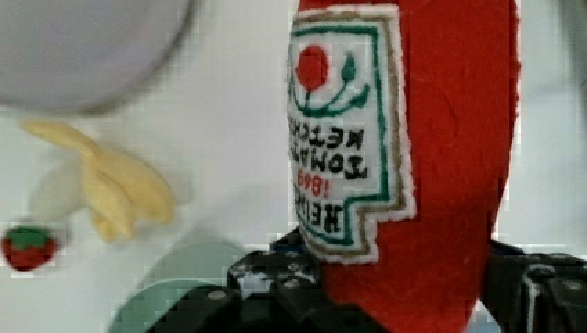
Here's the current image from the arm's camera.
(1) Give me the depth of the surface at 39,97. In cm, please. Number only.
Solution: 34.3
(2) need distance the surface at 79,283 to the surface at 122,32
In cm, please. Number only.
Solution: 20.0
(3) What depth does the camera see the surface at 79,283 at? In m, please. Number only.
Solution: 0.337
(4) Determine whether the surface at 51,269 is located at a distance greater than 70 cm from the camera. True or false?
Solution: false
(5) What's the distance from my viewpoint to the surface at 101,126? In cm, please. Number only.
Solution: 34.7
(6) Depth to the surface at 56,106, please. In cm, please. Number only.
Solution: 34.5
